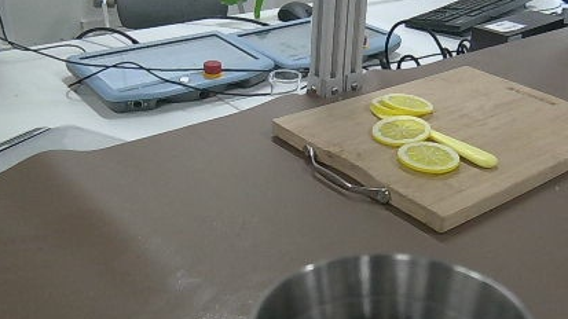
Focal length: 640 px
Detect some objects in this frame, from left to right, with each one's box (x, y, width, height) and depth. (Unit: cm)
blue plastic case: [66, 32, 208, 79]; 102.3 cm
red emergency stop button: [204, 60, 19, 18]; 102.4 cm
blue plastic case: [235, 18, 167, 52]; 122.5 cm
black computer mouse: [278, 1, 34, 21]; 145.2 cm
lemon slice: [371, 116, 59, 31]; 64.8 cm
lemon slice: [378, 94, 57, 23]; 70.6 cm
lemon slice: [397, 142, 62, 33]; 59.5 cm
yellow knife: [429, 129, 69, 39]; 60.2 cm

